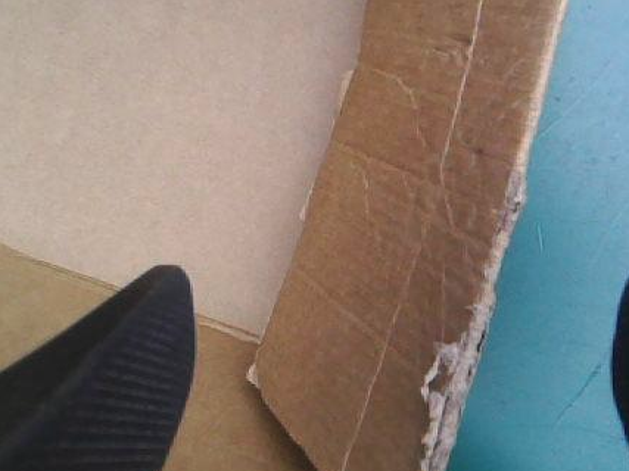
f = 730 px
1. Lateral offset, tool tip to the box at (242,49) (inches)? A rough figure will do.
For the box at (242,49): 3 in left.
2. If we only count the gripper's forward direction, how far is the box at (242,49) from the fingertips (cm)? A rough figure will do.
20 cm from the fingertips.
